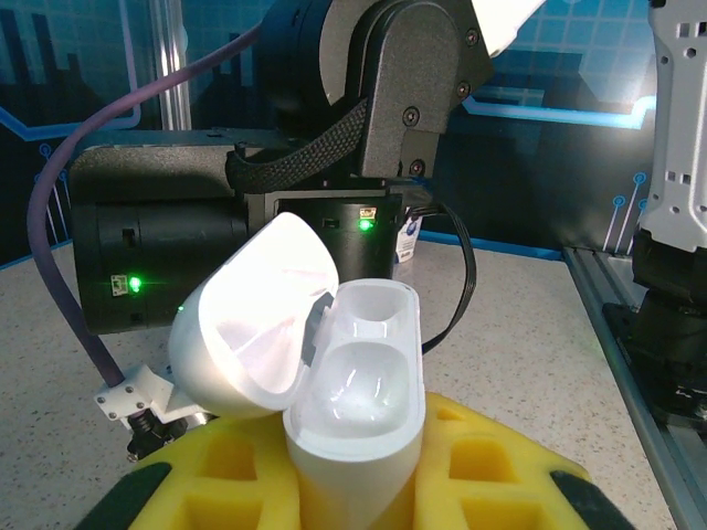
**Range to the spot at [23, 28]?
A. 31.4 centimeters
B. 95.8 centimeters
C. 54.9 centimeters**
C

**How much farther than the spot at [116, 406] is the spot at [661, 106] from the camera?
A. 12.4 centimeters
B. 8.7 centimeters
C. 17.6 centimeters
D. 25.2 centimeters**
A

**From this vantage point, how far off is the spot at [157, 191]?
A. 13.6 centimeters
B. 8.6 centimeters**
A

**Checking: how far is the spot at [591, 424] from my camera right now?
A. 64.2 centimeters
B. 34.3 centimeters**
B

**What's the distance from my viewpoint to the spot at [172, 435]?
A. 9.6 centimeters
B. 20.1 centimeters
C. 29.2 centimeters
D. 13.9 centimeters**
B

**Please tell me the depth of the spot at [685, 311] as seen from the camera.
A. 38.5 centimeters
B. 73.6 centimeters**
A

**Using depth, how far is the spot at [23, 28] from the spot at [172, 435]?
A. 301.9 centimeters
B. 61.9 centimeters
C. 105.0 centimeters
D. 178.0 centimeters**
B

